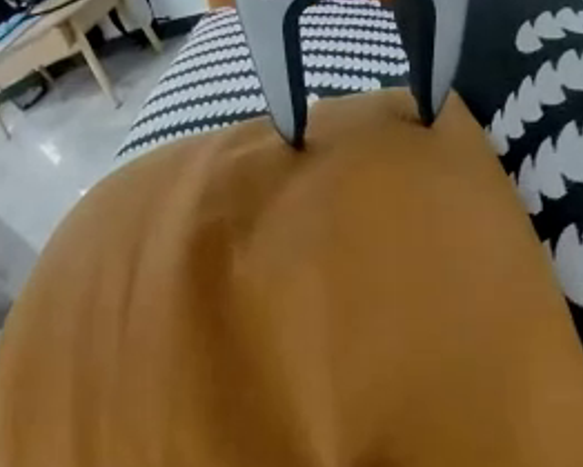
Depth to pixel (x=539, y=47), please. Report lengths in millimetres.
about 206mm
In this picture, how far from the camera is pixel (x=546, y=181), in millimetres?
about 163mm
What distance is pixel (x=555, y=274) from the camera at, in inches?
about 5.2in
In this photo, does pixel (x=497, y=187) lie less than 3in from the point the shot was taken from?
no
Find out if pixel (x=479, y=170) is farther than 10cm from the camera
yes
